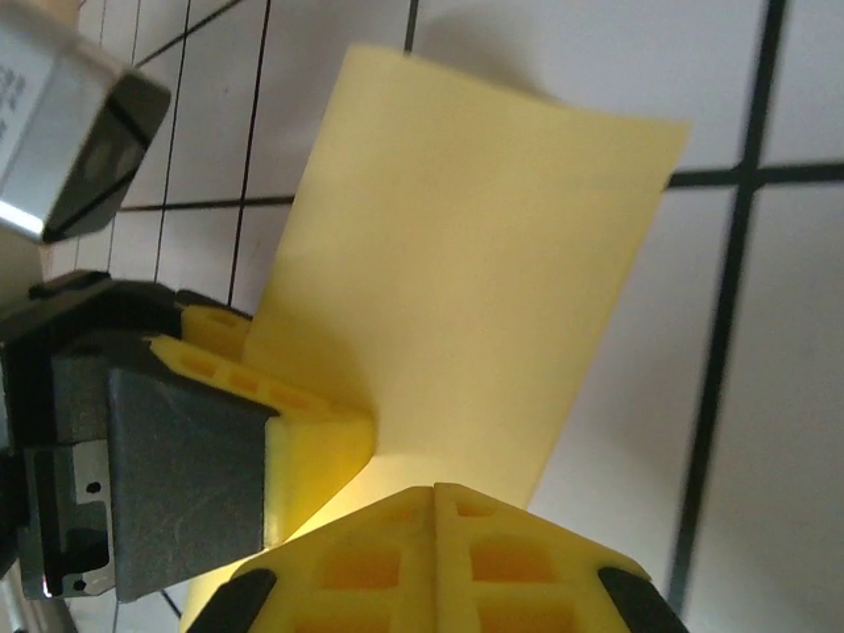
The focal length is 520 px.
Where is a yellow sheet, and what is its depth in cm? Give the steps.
Pixel: (470, 220)
Endpoints: (279, 250), (589, 362)
Span in the image = sqrt((589 - 279)**2 + (362 - 250)**2) = 330 px
Actual span ~ 8.5 cm
Distance = focal length * actual span / span in the image = 520 * 8.5 / 330 = 13.4 cm
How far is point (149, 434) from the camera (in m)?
0.111
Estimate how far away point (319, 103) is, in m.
0.195
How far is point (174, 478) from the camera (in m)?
0.115
